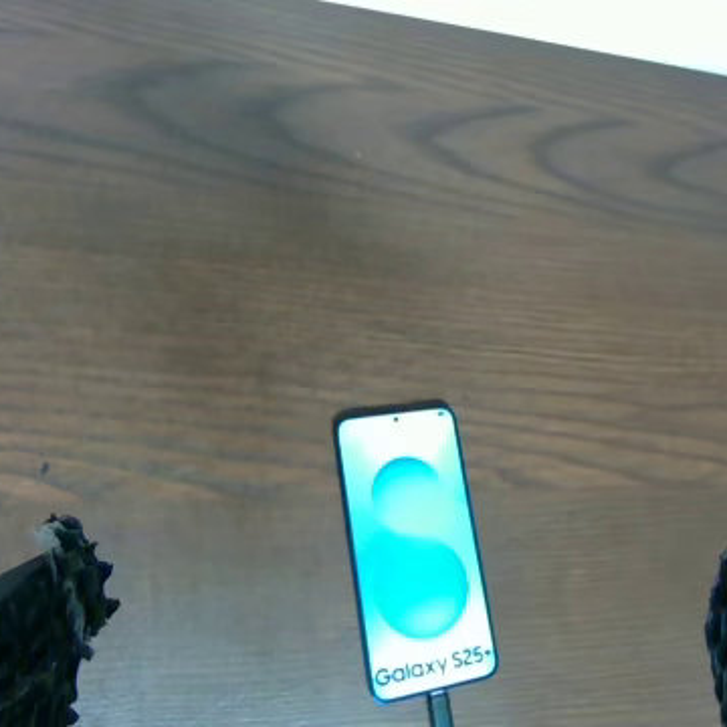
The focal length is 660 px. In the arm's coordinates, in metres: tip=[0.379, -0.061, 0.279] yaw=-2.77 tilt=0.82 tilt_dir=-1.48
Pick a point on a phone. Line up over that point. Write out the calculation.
Phone: at (408, 505)
Going straight down, the gripper lands at: (256, 586)
Error right in the picture ≈ 0.082 m
Error up in the picture ≈ 0.046 m
Picture right, in the arm's axes = (cos(yaw), sin(yaw)) = (cos(-2.77), sin(-2.77)) = (-0.932, -0.363)
Picture up, in the arm's axes = (-sin(yaw), cos(yaw)) = (0.363, -0.932)
Move = error right · picture right + error up · picture up = 0.082 · (-0.932, -0.363) + 0.046 · (0.363, -0.932) = (-0.060, -0.073) m
Goal = tip + move = (0.379, -0.061) + (-0.060, -0.073) = (0.319, -0.134) m
Distance to move = √((-0.060)² + (-0.073)²) = 0.094 m
Lined up already (within 0.02 m)? 0.094 ≥ 0.02, so no
